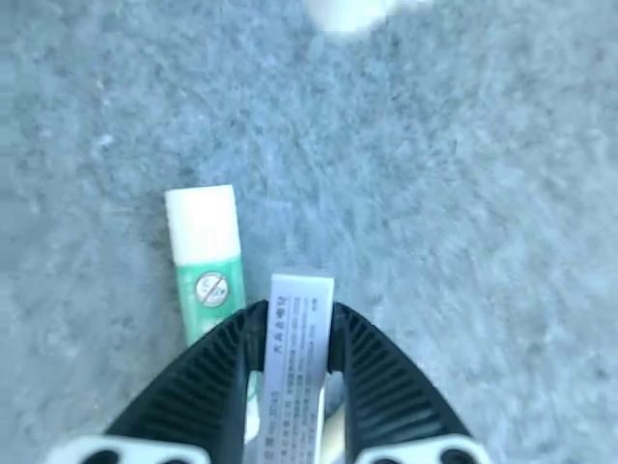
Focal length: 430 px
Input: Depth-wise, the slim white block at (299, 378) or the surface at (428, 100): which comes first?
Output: The slim white block at (299, 378).
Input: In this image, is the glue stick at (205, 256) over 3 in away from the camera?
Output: Yes.
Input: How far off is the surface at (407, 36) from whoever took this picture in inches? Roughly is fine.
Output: About 5 in.
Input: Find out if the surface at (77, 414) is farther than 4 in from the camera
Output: Yes.
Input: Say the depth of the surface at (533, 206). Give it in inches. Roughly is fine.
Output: About 6 in.
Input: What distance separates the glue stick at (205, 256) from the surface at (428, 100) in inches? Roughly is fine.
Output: About 3 in.
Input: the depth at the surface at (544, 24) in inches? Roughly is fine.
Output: About 5 in.
